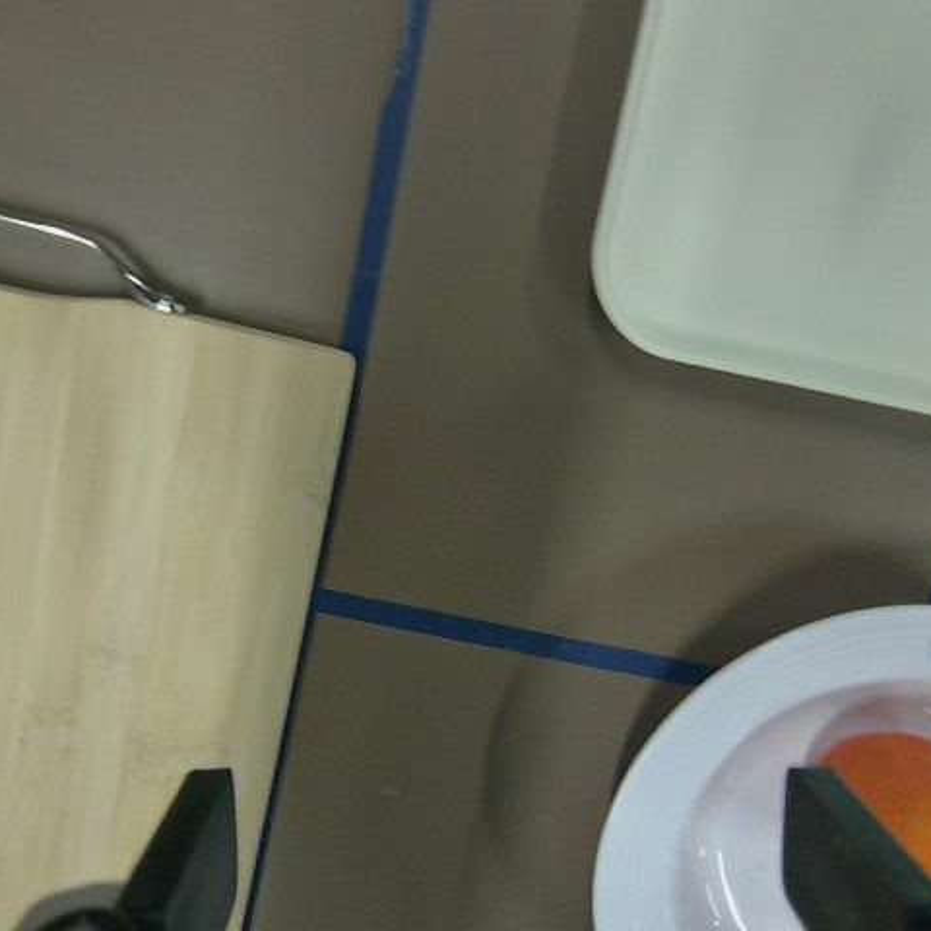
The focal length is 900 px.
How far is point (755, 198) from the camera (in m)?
0.308
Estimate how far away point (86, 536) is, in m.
0.321
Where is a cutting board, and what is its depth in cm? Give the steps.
Location: (66, 495)
Edges: (79, 299), (79, 887)
Size in pixels = 887 - 299 = 588 px
Physical size ~ 22.7 cm
Depth = focal length * physical size / size in pixels = 900 * 22.7 / 588 = 34.7 cm
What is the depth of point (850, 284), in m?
0.315
